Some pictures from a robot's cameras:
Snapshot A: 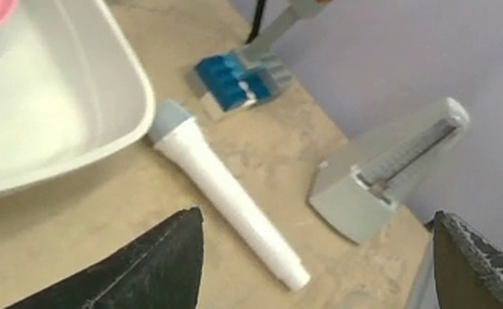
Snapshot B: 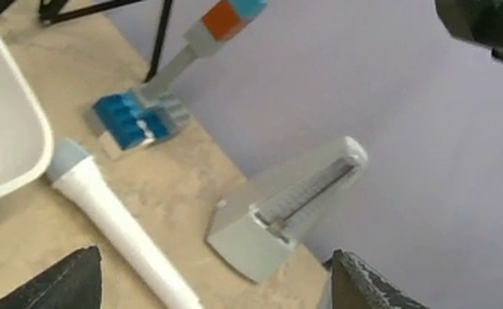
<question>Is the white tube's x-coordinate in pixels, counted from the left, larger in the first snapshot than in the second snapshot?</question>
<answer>yes</answer>
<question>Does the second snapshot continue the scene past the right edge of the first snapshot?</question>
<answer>yes</answer>
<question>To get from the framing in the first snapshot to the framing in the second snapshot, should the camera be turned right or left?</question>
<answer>right</answer>
